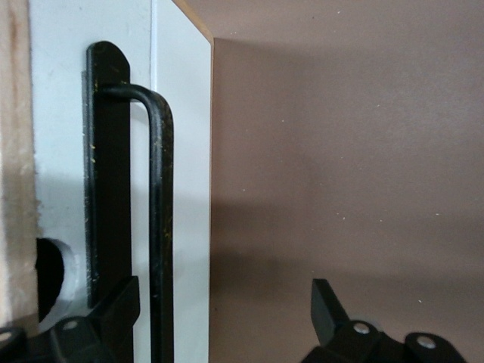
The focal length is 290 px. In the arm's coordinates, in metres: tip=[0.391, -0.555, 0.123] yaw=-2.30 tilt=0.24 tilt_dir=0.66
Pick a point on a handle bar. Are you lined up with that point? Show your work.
Handle bar: at (160, 228)
Spot straight below the gripper: (265, 240)
Gap right in the picture ≈ -0.019 m
Gap up in the picture ≈ 0.044 m
Picture right, in the arm's axes = (cos(yaw), sin(yaw)) = (cos(-2.30), sin(-2.30)) = (-0.666, -0.746)
Picture up, in the arm's axes = (-sin(yaw), cos(yaw)) = (0.746, -0.666)
Move = gap right · picture right + gap up · picture up = -0.019 · (-0.666, -0.746) + 0.044 · (0.746, -0.666) = (0.045, -0.015) m
Goal = tip + move = (0.391, -0.555) + (0.045, -0.015) = (0.436, -0.570) m
Length of the move = √(0.045² + (-0.015)²) = 0.047 m
Lined up (within 0.02 m)? 0.047 ≥ 0.02, so no
